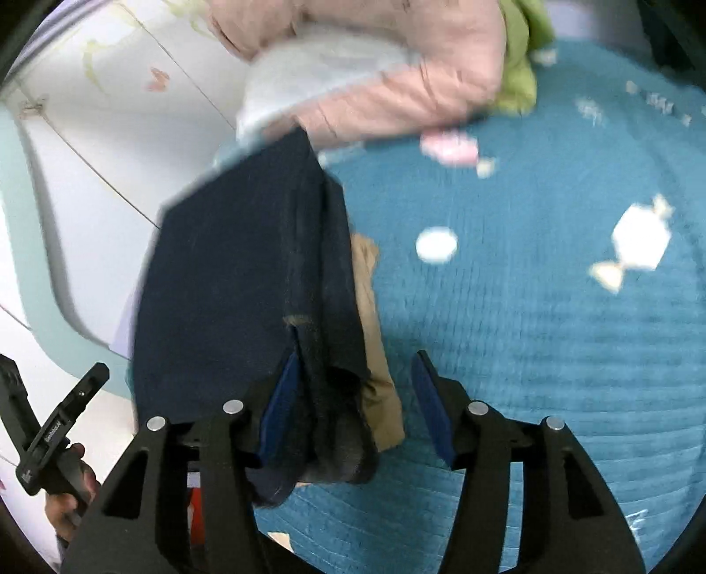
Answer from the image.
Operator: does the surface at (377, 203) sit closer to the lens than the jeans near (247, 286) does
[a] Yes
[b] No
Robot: [b]
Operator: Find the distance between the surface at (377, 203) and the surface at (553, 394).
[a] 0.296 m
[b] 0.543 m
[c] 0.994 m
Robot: [a]
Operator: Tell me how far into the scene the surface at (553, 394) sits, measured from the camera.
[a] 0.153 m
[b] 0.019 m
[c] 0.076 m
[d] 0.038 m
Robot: [a]
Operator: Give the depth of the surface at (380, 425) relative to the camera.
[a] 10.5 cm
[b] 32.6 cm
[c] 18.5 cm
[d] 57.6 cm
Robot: [c]
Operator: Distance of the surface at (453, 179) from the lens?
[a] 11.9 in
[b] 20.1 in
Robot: [a]
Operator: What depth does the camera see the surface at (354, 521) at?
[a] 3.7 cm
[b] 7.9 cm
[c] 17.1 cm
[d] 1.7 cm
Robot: [c]
